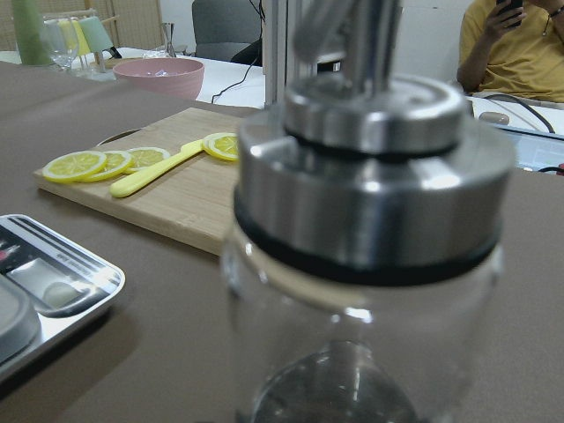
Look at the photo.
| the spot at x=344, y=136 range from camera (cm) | 16.4 |
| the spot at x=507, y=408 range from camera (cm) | 20.6 |
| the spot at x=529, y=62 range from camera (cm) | 149.8 |
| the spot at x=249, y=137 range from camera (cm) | 18.8 |
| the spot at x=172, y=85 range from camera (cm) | 83.7 |
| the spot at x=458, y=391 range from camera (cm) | 21.4 |
